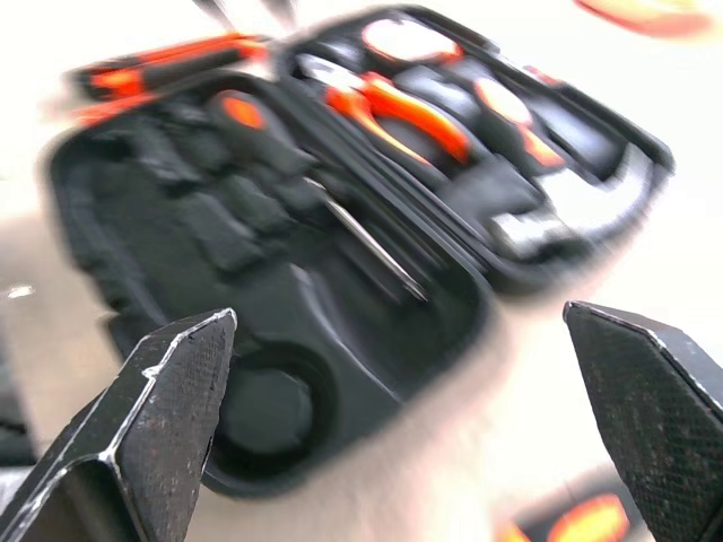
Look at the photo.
From the camera's viewpoint, the closer of the spot at [303, 183] and the spot at [504, 513] is the spot at [504, 513].
Going straight from the spot at [356, 248] to the spot at [306, 455] covers 9.6 centimeters.
The spot at [551, 490] appears at a camera distance of 16.6 centimeters.
Of the spot at [356, 248] and the spot at [306, 455], the more remote from the camera is the spot at [356, 248].
The distance from the spot at [303, 183] to the spot at [600, 165] is 15.4 centimeters.
As far as I can tell, the spot at [365, 259] is 21.3 centimeters from the camera.
Seen from the camera, the spot at [600, 165] lies at a depth of 22.8 centimeters.
As the crow flies, the spot at [365, 259] to the spot at [504, 513] is 11.9 centimeters.
